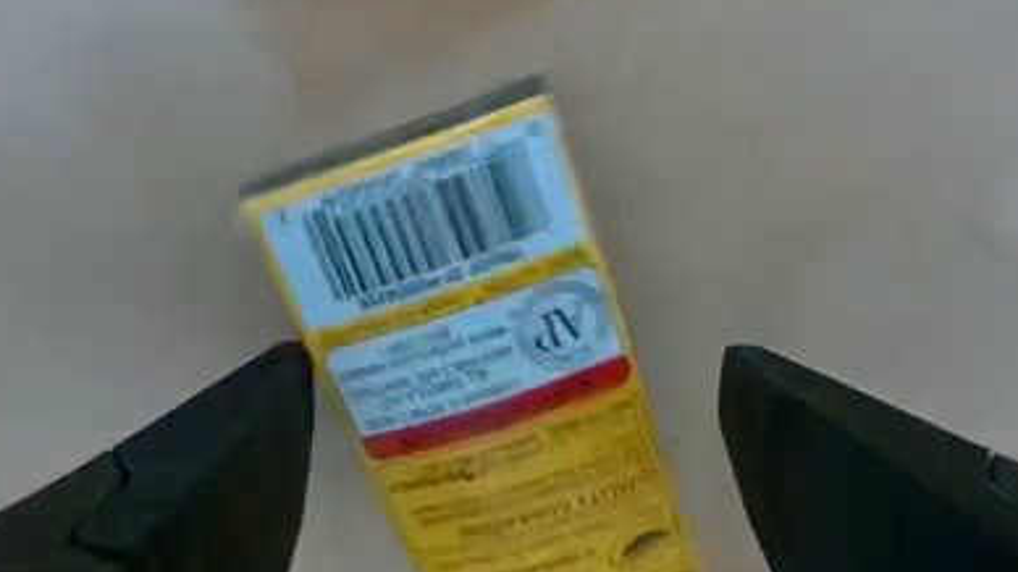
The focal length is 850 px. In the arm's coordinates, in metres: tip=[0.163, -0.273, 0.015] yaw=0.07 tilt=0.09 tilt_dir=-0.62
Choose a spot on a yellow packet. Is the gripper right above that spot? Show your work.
Yellow packet: pixel (468, 363)
Where the gripper would land: (512, 385)
Offset right in the picture ≈ -0.007 m
Offset up in the picture ≈ 0.010 m
Picture right, in the arm's axes = (cos(yaw), sin(yaw)) = (cos(0.07), sin(0.07)) = (0.998, 0.070)
Picture up, in the arm's axes = (-sin(yaw), cos(yaw)) = (-0.070, 0.998)
Move = offset right × picture right + offset up × picture up = -0.007 × (0.998, 0.070) + 0.010 × (-0.070, 0.998) = (-0.008, 0.009) m
New position = tip + move = (0.163, -0.273) + (-0.008, 0.009) = (0.155, -0.264) m
Length of the move = √((-0.008)² + 0.009²) = 0.012 m
Lined up (within 0.02 m)? 0.012 < 0.02, so yes
